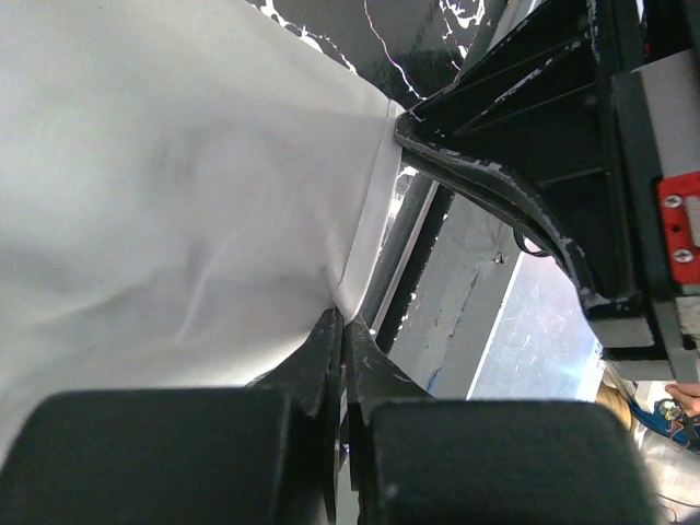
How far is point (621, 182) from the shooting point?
0.086 meters

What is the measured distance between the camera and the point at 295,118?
17.0cm

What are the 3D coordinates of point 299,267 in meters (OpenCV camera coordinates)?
(-0.020, 0.000, 0.163)

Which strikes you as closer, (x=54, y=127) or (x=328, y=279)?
(x=54, y=127)

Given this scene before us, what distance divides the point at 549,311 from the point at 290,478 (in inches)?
18.22

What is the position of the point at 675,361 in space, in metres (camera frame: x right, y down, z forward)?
(0.069, 0.020, 0.090)

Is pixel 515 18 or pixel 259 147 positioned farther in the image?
pixel 515 18

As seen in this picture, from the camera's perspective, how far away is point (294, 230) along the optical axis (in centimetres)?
16.5

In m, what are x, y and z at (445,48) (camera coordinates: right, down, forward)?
(0.056, -0.129, 0.251)

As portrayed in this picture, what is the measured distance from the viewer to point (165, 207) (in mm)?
149

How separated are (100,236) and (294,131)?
0.081 meters

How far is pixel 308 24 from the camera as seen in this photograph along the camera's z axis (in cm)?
18.3

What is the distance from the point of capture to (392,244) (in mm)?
260

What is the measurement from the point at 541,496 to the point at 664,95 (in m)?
0.089

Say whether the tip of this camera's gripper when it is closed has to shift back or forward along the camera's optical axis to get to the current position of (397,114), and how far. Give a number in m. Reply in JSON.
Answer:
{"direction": "forward", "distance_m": 0.030}

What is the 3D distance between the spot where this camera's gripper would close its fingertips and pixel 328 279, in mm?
20

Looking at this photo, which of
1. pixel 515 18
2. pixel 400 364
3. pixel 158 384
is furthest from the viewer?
pixel 515 18

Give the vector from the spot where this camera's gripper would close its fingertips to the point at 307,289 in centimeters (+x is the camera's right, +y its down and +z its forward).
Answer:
(-1.5, -1.1, 1.4)

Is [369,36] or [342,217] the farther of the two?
[369,36]

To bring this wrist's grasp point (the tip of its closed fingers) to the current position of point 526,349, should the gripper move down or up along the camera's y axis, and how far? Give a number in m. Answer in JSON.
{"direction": "down", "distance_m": 0.063}

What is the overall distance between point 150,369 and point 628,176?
5.98 inches

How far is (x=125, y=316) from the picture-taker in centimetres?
14.4

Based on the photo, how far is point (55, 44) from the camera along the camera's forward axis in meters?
0.121

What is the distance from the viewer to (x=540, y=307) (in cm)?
42.8

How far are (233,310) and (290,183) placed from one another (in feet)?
0.176

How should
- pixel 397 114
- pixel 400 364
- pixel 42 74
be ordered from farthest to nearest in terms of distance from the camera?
pixel 400 364, pixel 397 114, pixel 42 74

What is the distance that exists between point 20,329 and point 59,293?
14 mm
